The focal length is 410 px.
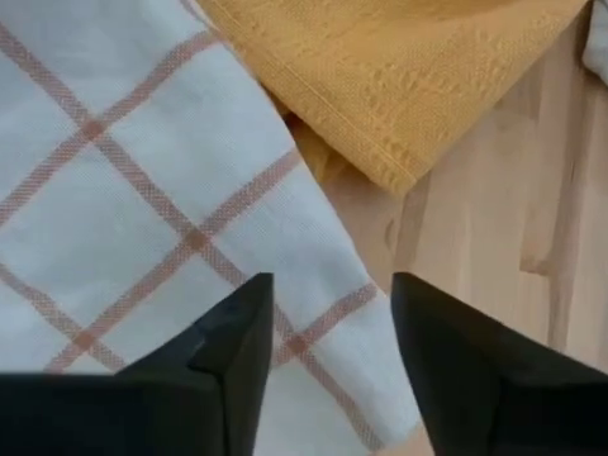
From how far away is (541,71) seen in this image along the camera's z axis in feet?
0.911

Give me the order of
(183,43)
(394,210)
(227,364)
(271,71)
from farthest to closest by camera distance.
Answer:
(394,210) > (271,71) > (183,43) > (227,364)

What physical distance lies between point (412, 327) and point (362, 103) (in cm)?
13.3

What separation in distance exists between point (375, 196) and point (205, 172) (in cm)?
12.4

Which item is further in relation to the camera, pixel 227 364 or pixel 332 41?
pixel 332 41

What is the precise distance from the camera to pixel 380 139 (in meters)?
0.198

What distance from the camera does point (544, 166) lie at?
0.275 m

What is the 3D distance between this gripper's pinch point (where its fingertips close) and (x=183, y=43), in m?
0.103

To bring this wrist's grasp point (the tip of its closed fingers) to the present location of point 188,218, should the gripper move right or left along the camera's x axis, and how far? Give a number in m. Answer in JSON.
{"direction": "left", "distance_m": 0.052}

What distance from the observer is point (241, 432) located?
2.82 inches

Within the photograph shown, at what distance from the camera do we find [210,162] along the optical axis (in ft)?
0.495

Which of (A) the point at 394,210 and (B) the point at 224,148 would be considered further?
(A) the point at 394,210

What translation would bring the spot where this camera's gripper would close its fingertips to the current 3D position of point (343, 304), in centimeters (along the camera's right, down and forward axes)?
(0.7, 1.1, 5.0)

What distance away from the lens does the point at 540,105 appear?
27.6 cm

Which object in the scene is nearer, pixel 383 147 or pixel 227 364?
pixel 227 364

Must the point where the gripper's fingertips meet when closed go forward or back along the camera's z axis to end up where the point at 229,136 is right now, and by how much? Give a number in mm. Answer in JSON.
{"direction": "forward", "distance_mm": 41}

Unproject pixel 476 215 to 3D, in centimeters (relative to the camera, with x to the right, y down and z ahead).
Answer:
(10.9, -0.8, 26.2)

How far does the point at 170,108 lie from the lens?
14.9 centimetres

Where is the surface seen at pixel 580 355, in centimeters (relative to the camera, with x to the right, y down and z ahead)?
(18.4, 8.5, 27.4)

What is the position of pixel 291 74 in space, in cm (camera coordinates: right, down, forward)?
(-0.6, -7.3, 19.5)

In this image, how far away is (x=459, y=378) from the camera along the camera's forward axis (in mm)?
73

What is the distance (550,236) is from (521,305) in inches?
2.00

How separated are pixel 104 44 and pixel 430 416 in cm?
15.2

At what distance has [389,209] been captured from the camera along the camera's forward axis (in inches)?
9.79

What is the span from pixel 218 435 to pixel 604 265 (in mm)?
312

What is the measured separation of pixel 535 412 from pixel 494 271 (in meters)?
0.228

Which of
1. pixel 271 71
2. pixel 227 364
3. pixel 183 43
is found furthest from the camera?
pixel 271 71
